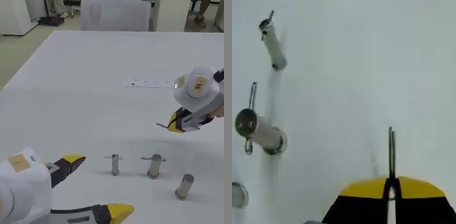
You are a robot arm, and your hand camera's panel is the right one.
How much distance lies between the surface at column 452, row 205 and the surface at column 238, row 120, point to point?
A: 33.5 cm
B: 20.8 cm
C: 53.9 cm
B
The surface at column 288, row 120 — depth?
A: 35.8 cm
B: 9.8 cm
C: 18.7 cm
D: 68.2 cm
C
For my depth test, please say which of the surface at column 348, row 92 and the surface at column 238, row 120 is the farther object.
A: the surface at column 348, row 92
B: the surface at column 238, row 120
A
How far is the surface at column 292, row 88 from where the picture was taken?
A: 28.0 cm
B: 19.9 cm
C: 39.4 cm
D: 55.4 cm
B
